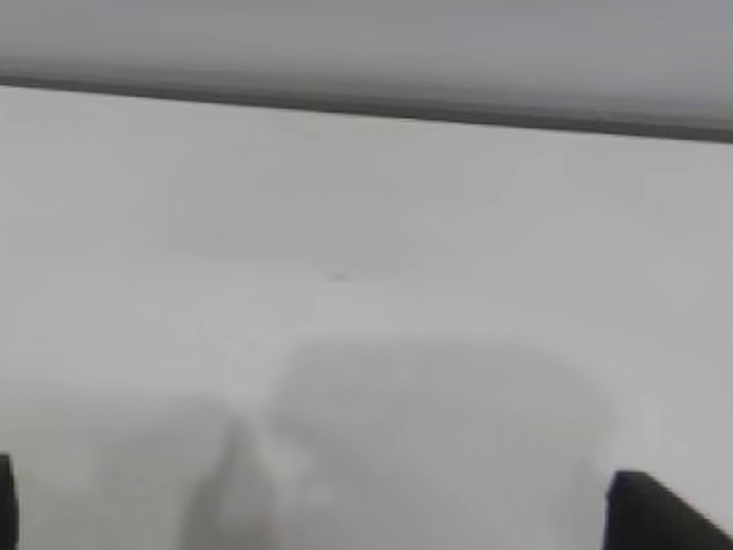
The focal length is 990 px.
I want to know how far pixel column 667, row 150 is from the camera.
~0.329 m
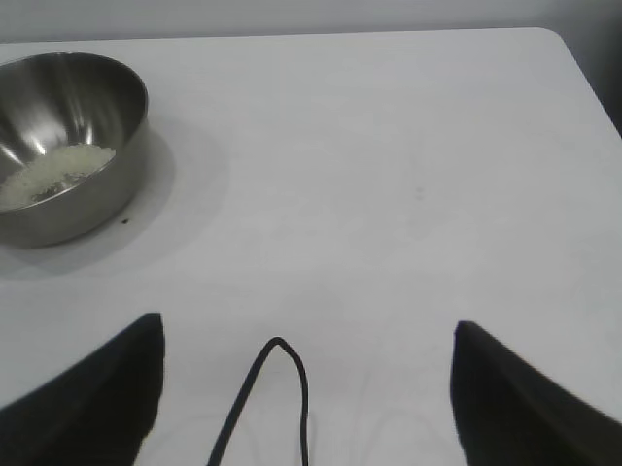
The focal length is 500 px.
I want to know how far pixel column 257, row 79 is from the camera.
~0.570 m
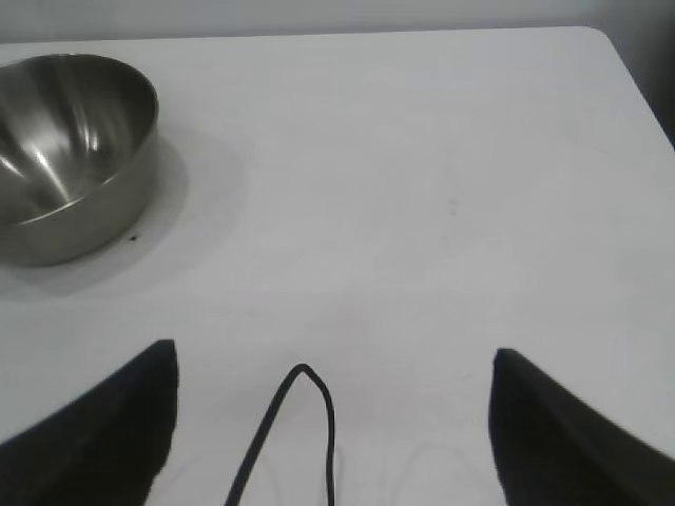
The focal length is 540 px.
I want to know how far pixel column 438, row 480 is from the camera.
~0.295 m
